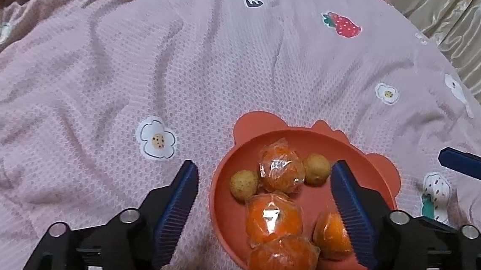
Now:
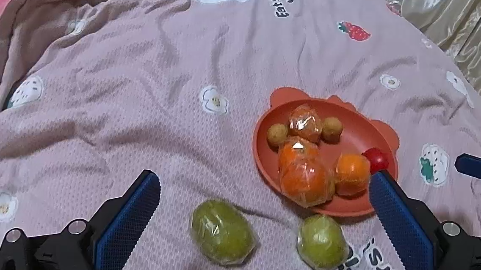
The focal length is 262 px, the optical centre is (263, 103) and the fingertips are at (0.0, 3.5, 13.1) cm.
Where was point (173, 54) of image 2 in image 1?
[106, 68]
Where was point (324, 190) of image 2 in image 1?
out of view
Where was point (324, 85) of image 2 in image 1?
[306, 102]
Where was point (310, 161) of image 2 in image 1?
[287, 243]
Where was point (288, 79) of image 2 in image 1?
[259, 96]
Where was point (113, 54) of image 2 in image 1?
[33, 72]
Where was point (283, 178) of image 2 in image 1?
[252, 258]
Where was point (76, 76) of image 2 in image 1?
out of view
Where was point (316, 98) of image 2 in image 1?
[297, 127]
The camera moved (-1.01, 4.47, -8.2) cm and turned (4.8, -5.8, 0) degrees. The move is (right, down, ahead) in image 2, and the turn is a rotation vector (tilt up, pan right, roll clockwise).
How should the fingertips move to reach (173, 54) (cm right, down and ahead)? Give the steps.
Match in image 1: (106, 68)
Lens distortion: large, but it has little effect on this depth
With the camera's turn undone = (106, 68) rotated by (-4.8, 5.8, 0) degrees = (141, 91)
Parallax in y = 91 − 54 = 37 px
Pixels from centre = 91 − 103 = -12 px
Depth = (focal length × move down − pixels from centre × move ahead) / parallax = (262 × 4.47 − (-12) × (-8.2)) / 37 = (1171.14 − 98.4) / 37 = 1072.74 / 37 = 29.0 cm
Right of the camera ≈ -10.5 cm
Down from the camera ≈ -5.7 cm
From the fingertips = (right, down, depth) − fingertips = (-10.5, -5.7, 29.0) − (0.0, 3.5, 13.1) = (-10.5, -9.2, 15.9) cm
If I closed now, would that point be between the fingertips? no
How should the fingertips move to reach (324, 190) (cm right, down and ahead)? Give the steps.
Match in image 1: out of view, so can't triangulate
Depth ≈ 19.6 cm
Right of the camera ≈ 4.9 cm
Down from the camera ≈ 7.0 cm
From the fingertips = (right, down, depth) − fingertips = (4.9, 7.0, 19.6) − (0.0, 3.5, 13.1) = (4.9, 3.5, 6.5) cm
If I closed now, would that point be between the fingertips? no
